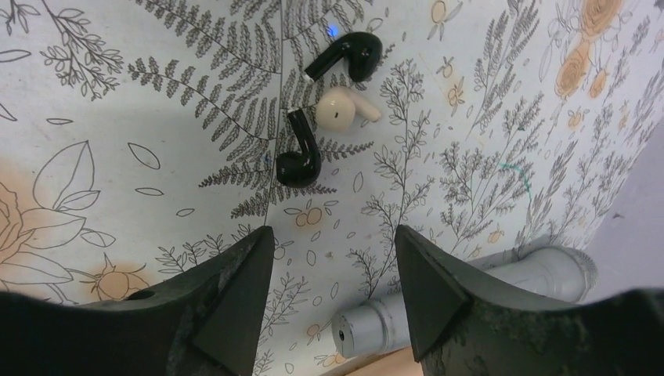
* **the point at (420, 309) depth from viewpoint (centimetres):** 10.4
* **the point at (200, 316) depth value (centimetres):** 7.1
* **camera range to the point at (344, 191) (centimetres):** 16.4
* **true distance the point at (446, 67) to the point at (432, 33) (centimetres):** 1.9
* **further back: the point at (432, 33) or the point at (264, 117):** point at (432, 33)
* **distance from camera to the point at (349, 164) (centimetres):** 15.9
